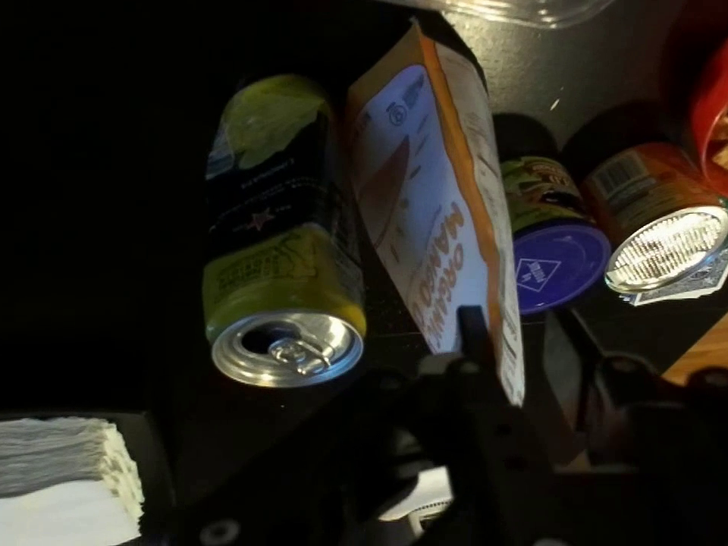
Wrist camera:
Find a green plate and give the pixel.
green plate not found
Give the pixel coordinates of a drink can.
(282,243)
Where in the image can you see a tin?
(642,205)
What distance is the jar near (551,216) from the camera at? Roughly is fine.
12 inches
